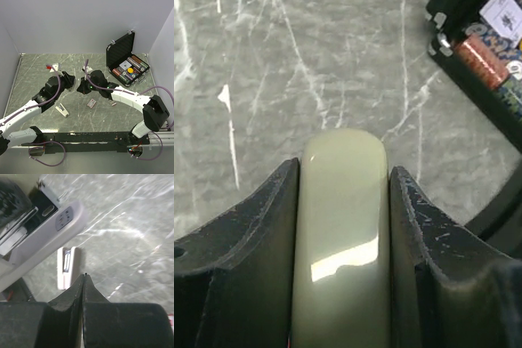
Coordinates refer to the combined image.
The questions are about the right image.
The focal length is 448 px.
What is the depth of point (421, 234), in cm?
8.8
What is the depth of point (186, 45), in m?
0.40
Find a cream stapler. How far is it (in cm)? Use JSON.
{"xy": [341, 233], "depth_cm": 12.5}
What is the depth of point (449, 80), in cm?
55.7
